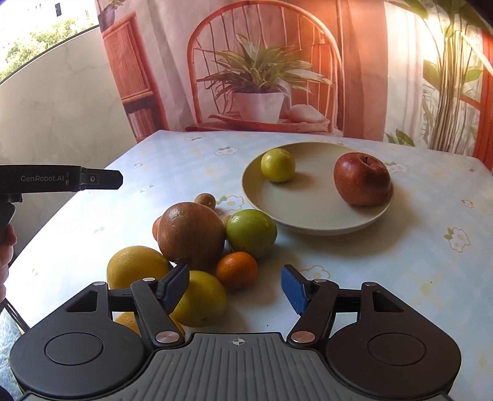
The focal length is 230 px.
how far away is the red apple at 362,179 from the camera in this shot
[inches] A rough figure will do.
8 in

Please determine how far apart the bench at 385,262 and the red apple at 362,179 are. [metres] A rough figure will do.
0.09 m

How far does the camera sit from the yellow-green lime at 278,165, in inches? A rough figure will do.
11 in

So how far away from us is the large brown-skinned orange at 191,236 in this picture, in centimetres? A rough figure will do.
19 cm

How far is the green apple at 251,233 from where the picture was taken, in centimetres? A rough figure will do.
20 cm

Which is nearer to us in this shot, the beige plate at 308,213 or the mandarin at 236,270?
The mandarin

